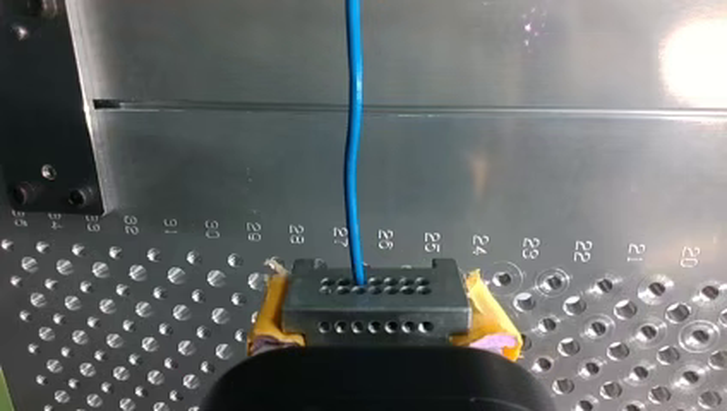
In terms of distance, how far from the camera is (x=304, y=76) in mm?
205

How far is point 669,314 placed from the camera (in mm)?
212

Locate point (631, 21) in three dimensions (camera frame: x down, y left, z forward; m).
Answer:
(-0.069, -0.092, 0.179)

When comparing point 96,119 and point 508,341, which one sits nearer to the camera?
point 508,341

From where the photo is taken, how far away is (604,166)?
0.197 meters

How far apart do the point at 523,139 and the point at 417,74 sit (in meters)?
0.048

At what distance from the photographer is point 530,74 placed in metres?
0.191

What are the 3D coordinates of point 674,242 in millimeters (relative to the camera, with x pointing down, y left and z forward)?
(9, -120, 202)

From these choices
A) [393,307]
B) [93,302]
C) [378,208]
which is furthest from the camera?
[93,302]

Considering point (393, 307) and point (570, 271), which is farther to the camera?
point (570, 271)

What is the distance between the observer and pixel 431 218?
21.6 centimetres

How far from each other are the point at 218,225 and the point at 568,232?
0.494 feet

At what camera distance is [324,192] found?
22.0 cm

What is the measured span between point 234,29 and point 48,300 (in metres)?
0.172

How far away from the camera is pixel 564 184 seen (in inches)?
7.94

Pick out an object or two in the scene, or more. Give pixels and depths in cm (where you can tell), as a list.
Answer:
- black plate (42, 103): 22.5 cm
- blue cable (350, 154)

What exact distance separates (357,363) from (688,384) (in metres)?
0.207

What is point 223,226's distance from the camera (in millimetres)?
235
